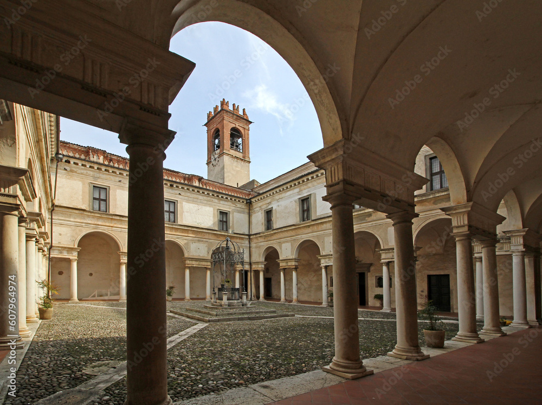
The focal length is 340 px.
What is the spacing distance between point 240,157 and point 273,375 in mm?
32319

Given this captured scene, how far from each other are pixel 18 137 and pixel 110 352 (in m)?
4.56

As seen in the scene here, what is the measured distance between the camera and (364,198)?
5.89 metres

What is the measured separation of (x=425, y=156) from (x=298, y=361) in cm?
1425

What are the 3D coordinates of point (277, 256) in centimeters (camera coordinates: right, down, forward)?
(54, 475, 3003)

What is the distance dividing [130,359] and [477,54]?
6.32 meters

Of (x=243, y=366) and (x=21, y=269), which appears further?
(x=21, y=269)

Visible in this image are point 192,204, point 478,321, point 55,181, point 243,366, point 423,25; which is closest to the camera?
point 423,25

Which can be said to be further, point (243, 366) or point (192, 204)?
point (192, 204)

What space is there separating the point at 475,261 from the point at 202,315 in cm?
1191

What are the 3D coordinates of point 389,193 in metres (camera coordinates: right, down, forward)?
(2.18, -0.17, 6.34)

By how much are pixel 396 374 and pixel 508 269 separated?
1381 cm

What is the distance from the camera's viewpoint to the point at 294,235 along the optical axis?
2391 cm

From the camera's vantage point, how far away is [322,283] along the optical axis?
2494 cm

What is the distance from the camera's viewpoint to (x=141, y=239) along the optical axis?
3145 millimetres

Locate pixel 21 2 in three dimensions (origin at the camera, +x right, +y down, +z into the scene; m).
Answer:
(-1.93, -1.55, 2.66)

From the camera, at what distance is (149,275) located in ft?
10.2

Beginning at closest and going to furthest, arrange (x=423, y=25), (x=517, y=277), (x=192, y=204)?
(x=423, y=25), (x=517, y=277), (x=192, y=204)

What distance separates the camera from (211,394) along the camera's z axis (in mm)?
4281

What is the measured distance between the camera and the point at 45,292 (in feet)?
51.4

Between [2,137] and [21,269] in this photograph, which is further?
[21,269]

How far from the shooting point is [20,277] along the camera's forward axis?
27.0 ft

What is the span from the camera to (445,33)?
5.04m
